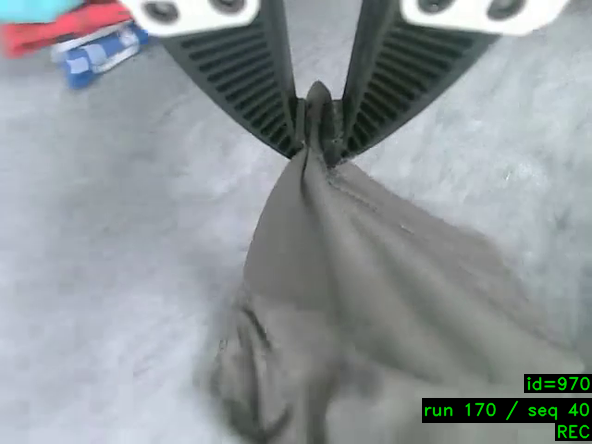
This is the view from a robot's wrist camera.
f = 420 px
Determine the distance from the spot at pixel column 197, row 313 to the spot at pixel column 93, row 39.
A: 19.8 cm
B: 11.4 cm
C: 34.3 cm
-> A: 19.8 cm
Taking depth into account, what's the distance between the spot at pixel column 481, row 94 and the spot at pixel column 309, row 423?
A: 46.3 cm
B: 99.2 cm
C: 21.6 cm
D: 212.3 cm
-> C: 21.6 cm
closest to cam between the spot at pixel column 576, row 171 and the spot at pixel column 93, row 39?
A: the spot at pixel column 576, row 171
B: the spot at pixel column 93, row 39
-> A: the spot at pixel column 576, row 171
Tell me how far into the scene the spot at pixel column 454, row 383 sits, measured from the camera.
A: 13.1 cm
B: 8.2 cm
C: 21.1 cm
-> C: 21.1 cm
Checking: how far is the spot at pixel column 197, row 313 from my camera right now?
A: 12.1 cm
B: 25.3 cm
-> B: 25.3 cm
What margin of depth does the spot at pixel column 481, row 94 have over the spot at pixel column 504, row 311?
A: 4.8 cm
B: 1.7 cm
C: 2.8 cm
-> A: 4.8 cm
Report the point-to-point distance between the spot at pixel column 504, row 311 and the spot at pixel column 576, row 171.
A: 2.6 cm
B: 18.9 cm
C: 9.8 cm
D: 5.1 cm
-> C: 9.8 cm
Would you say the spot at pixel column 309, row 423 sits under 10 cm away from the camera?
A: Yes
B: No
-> B: No
